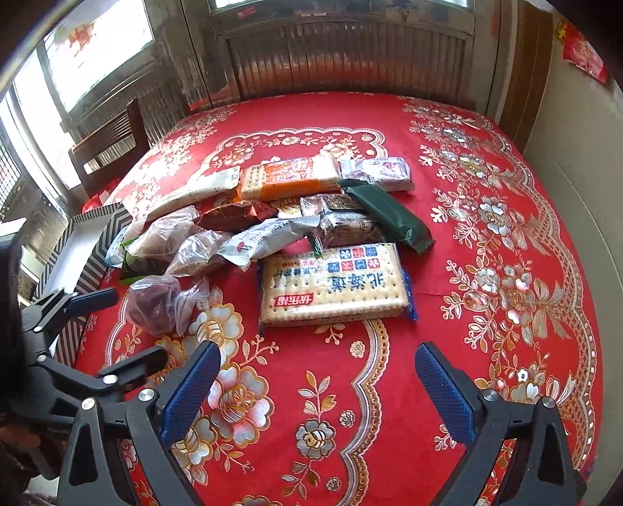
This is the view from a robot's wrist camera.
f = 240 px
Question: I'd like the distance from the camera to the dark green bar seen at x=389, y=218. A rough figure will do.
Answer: 19 centimetres

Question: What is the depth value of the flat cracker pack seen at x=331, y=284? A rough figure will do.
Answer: 18 centimetres

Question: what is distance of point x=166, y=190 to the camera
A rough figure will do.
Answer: 31 centimetres

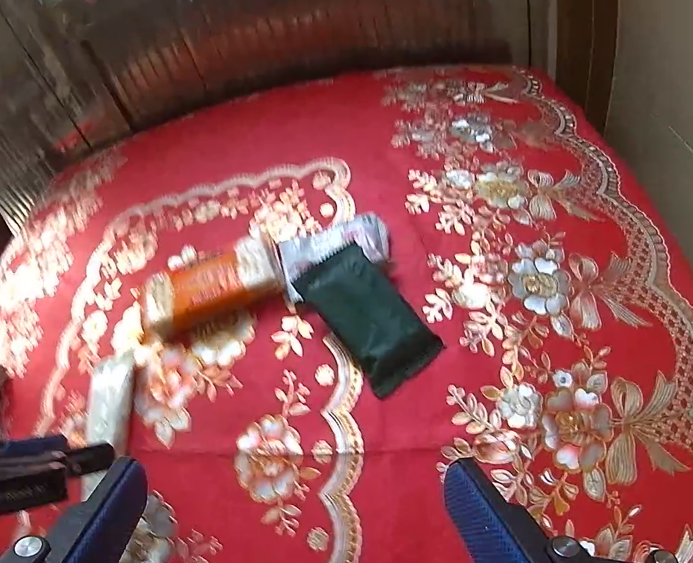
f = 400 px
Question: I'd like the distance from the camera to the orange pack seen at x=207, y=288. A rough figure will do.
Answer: 28 centimetres

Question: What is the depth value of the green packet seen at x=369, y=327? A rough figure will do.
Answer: 25 centimetres

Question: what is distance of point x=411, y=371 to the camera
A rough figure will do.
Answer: 24 centimetres

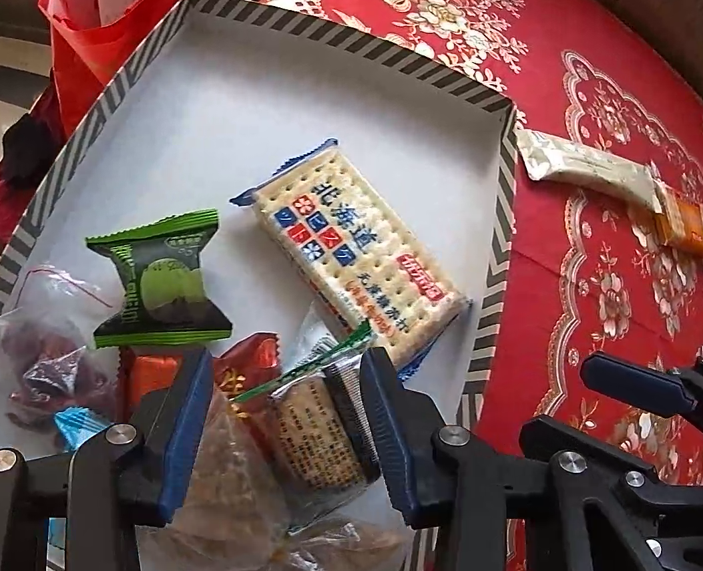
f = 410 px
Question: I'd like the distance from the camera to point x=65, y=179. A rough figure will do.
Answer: 16 centimetres

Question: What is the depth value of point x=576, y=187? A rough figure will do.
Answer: 29 centimetres

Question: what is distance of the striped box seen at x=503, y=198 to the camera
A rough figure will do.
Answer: 22 centimetres

